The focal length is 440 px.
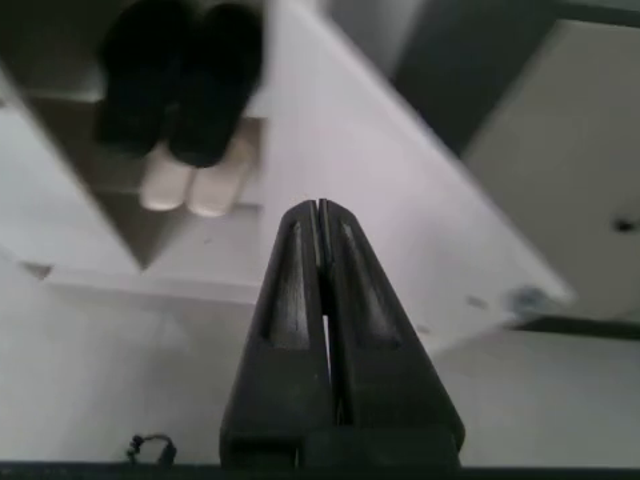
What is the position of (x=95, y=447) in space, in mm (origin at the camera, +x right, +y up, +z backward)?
(-503, -465, -932)

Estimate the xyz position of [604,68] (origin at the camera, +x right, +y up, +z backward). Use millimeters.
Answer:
(231, 140, -369)

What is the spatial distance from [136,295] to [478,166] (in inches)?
34.04

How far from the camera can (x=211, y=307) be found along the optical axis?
104.2 centimetres

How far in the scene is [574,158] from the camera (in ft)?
1.528

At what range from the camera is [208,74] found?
1.683ft

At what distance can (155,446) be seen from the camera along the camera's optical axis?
95.2 centimetres

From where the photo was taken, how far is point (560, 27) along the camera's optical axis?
0.344m

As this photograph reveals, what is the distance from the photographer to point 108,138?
49.7 cm

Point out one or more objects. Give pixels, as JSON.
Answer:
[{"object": "open door", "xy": [396, 199]}]

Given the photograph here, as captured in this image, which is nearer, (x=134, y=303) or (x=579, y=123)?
(x=579, y=123)

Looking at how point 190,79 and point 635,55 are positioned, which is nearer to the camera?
point 635,55

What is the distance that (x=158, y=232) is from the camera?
3.158 ft

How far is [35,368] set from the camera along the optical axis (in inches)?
37.64

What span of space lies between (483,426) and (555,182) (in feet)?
2.484

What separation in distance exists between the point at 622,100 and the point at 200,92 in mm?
430

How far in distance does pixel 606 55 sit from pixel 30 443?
1198 mm

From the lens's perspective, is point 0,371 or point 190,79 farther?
point 0,371
